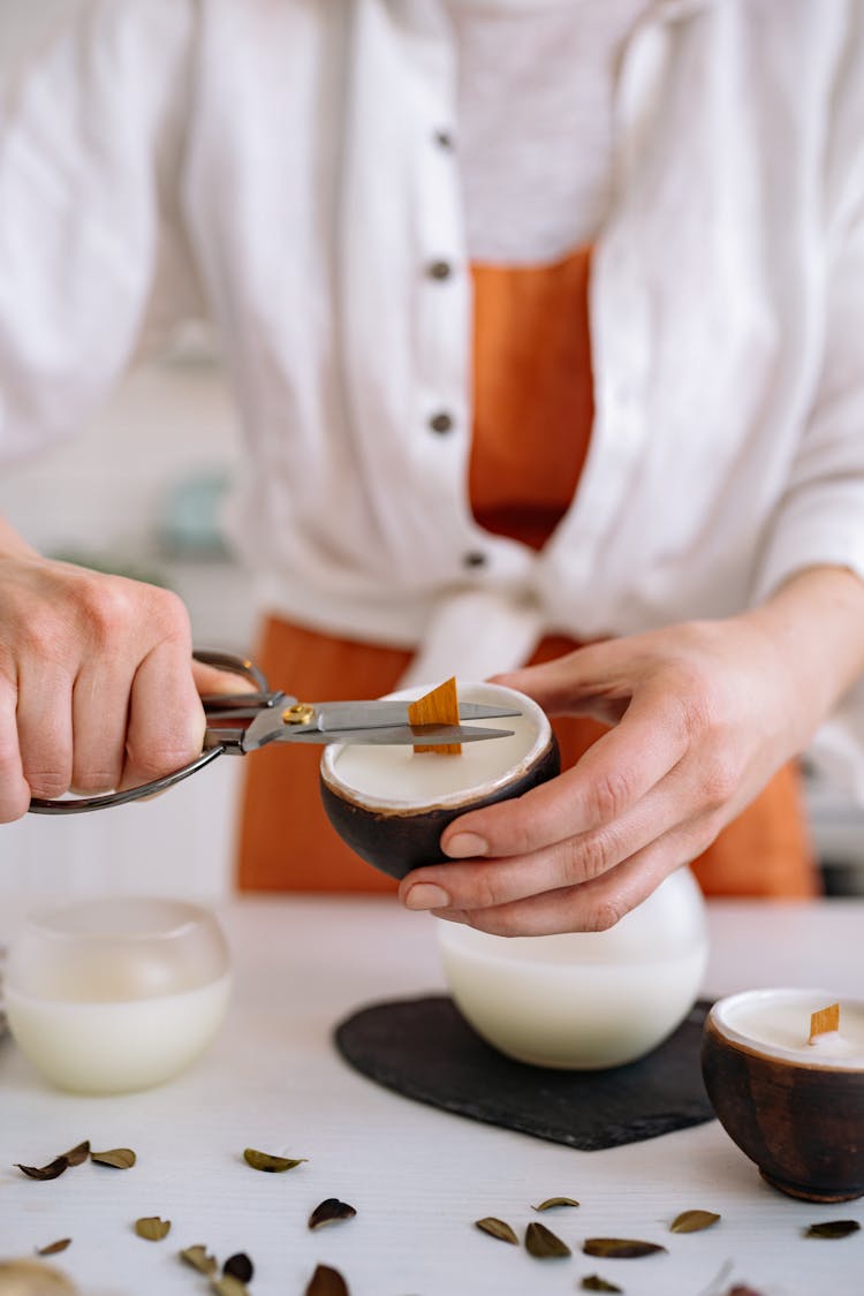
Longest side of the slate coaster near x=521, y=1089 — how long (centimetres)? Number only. 17.4
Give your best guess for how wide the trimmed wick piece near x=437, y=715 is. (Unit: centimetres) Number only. 2.0
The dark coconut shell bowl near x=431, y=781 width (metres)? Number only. 0.098
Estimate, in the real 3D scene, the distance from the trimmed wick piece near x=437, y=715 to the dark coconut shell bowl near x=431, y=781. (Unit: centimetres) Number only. 2.8
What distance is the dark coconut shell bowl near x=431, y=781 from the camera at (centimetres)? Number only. 83.1
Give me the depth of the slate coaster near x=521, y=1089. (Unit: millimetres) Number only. 906
